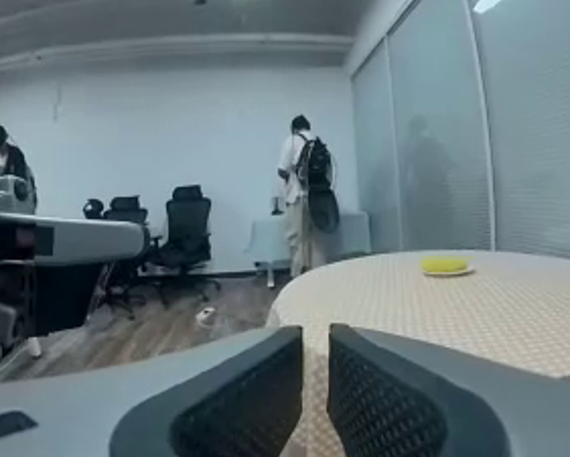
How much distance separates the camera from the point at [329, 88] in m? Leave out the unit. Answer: 3.49
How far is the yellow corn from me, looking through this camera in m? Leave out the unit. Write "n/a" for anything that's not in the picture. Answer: 0.96
